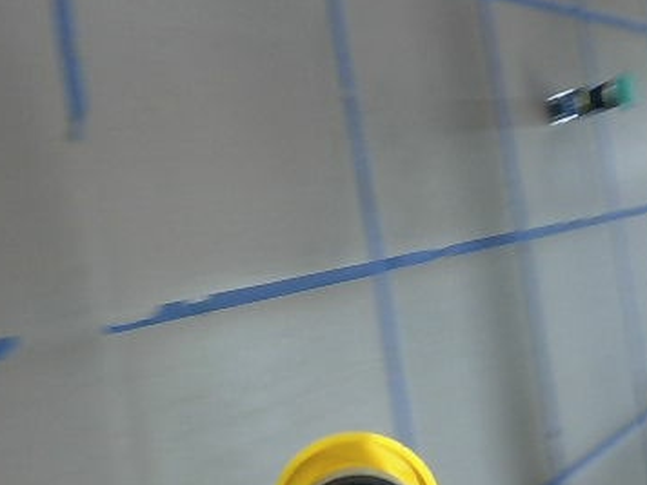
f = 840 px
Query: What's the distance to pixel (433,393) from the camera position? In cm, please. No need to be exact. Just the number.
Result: 68
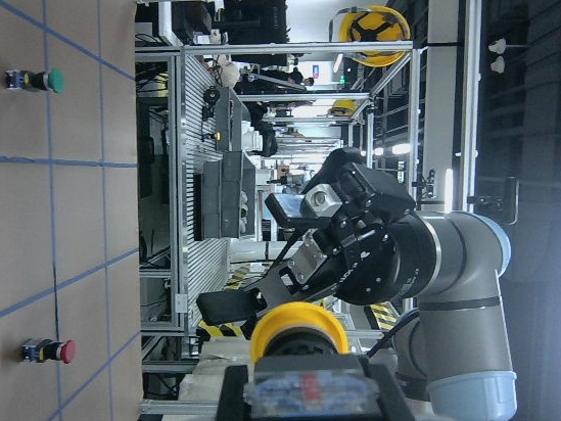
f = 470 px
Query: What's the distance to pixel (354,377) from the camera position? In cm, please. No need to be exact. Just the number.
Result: 14
